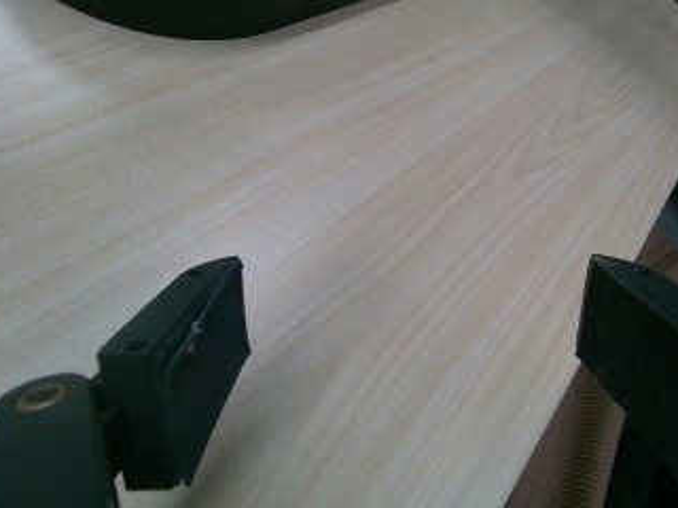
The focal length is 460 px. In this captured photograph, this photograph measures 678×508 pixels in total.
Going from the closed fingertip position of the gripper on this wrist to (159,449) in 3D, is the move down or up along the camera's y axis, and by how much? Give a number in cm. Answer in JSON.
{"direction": "down", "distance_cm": 2.2}

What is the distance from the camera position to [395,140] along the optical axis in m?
0.210

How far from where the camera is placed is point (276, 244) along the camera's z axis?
16.6 centimetres

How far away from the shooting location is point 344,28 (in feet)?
0.781

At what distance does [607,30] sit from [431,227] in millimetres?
282

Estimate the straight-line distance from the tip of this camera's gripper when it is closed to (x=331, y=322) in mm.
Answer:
51

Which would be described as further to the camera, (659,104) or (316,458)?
(659,104)

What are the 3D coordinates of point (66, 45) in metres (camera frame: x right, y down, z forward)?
(-0.102, -0.079, 0.180)

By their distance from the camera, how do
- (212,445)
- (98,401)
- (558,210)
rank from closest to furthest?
(98,401) < (212,445) < (558,210)

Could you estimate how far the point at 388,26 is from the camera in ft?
0.829

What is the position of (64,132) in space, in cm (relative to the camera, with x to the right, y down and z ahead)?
(-9.3, -4.1, 16.2)

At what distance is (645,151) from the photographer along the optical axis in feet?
0.899

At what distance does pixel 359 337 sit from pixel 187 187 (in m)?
0.080

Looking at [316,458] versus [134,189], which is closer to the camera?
[316,458]

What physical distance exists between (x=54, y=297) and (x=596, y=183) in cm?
25.1

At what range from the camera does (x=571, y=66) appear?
0.976ft

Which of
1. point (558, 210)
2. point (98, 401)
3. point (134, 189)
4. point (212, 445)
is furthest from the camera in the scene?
point (558, 210)

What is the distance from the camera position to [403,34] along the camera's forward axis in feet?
0.829

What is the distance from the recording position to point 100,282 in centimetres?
14.2

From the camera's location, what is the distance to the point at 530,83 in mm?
270

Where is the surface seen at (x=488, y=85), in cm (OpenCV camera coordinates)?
(8.5, -9.6, 25.5)

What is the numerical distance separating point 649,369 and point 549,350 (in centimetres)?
11.2

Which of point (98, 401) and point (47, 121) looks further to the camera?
point (47, 121)

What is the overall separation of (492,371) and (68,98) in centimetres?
18.2

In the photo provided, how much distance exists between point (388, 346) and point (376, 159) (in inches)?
3.30

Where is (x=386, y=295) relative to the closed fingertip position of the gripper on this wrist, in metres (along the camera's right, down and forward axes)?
(0.001, 0.008, 0.056)

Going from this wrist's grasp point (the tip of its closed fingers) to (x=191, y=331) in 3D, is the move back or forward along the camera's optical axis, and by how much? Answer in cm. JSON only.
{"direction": "back", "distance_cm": 3.7}
